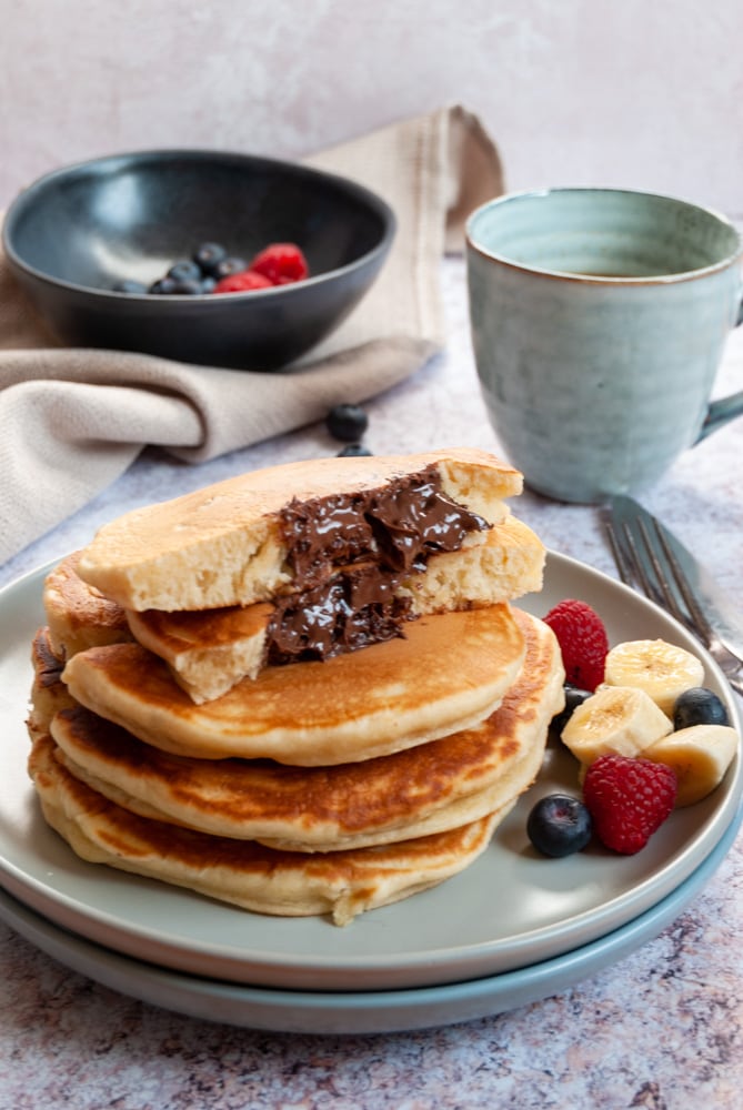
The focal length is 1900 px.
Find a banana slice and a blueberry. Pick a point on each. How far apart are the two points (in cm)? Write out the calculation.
Banana slice: at (614, 724), depth ≈ 49.4 cm
Blueberry: at (559, 825), depth ≈ 46.2 cm
Offset across the image ≈ 2.8 cm
Depth offset = 49.4 - 46.2 = 3.2 cm
Distance = √(offset across the image² + depth offset²) = √(2.8² + 3.2²) = 4.3 cm
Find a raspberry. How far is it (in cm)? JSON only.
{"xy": [628, 800], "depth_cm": 46.2}
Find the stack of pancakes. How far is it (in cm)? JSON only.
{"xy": [299, 684], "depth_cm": 46.8}
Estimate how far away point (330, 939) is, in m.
0.44
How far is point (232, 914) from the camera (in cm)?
44.3
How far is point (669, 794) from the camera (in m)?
0.47
